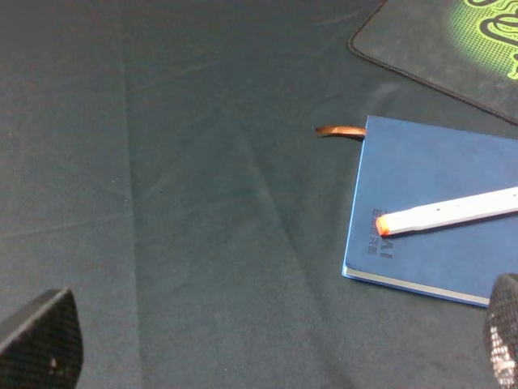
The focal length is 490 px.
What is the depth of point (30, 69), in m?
0.488
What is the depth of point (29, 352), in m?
0.090
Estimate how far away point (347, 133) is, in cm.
43.5
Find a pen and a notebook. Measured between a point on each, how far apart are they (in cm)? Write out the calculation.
Pen: pixel (453, 211), depth ~ 37.1 cm
Notebook: pixel (437, 162), depth ~ 40.8 cm
Gap in the image plane ~ 4.0 cm
Depth gap = 40.8 - 37.1 = 3.7 cm
Straight-line distance = sqrt(gap in the image plane**2 + depth gap**2) = sqrt(4.0**2 + 3.7**2) = 5.4 cm
